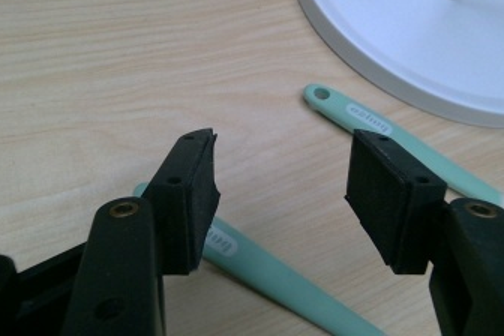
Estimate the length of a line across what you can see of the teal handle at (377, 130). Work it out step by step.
True size ≈ 10.5 cm
Opposite edges: (304, 89), (500, 198)
Size in the image = √((500 - 304)² + (198 - 89)²) = 224 px
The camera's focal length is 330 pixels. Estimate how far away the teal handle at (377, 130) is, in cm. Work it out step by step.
Distance = focal length × true size / size in the image = 330 × 10.5 / 224 = 15.5 cm
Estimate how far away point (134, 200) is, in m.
0.074
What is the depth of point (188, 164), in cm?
8.4
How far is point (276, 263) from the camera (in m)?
0.122
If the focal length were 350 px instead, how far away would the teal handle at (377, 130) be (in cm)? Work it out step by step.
Distance = focal length × true size / size in the image = 350 × 10.5 / 224 = 16.4 cm
